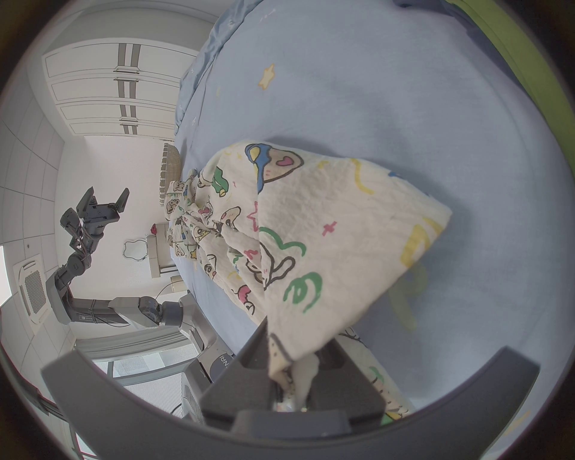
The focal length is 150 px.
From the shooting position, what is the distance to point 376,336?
0.075 metres

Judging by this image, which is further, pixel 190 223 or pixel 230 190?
pixel 190 223

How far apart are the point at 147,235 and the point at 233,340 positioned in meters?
3.376

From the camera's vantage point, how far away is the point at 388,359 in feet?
0.221

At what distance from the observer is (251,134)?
159 millimetres

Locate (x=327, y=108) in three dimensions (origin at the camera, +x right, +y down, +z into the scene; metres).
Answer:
(0.029, -0.087, 0.092)

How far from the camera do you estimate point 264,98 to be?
5.59 inches

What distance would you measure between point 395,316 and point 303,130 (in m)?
0.140

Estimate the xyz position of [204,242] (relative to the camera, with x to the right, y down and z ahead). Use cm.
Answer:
(-11.2, 1.7, 19.5)

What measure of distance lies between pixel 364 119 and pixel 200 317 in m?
0.514

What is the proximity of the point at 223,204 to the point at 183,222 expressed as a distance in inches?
6.83

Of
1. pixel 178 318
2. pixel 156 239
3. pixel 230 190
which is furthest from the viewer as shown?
pixel 156 239

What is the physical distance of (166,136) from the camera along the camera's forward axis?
1617mm

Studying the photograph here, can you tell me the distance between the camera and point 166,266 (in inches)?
103.05

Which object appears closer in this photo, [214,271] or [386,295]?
[386,295]

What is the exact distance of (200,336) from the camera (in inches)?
13.08

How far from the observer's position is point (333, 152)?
9.3 centimetres

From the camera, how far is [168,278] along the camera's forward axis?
2.675m

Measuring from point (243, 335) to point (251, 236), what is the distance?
0.161m

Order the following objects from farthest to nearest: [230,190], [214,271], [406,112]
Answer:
[214,271]
[230,190]
[406,112]

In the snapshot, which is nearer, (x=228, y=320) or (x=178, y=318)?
(x=228, y=320)

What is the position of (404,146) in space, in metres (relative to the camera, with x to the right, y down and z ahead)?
(0.061, -0.044, 0.063)

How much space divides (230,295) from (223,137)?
0.238 m
